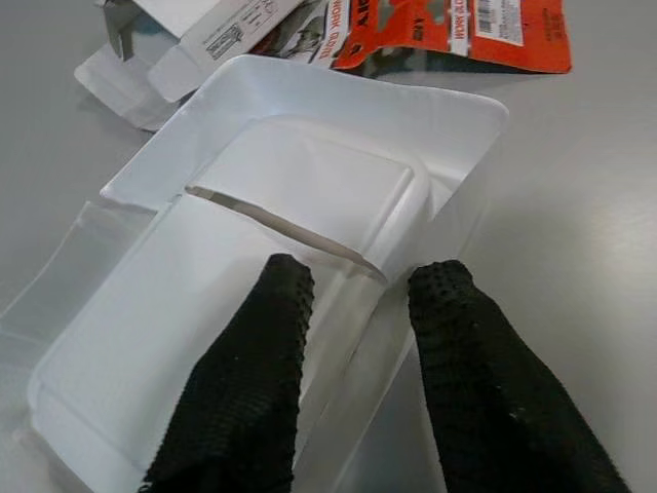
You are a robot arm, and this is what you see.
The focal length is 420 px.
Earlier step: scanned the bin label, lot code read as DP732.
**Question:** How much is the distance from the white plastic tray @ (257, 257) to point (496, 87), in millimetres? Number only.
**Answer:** 110

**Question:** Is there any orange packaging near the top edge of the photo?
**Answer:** Yes, there's orange packaging near the top edge.

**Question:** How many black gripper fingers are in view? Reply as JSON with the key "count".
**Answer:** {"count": 2}

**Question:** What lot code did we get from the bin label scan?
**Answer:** Lot code DP732

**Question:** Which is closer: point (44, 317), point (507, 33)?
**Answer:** point (44, 317)

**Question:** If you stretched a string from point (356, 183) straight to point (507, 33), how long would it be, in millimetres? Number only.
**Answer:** 104

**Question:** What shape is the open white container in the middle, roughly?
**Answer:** It's roughly rectangular with rounded corners.

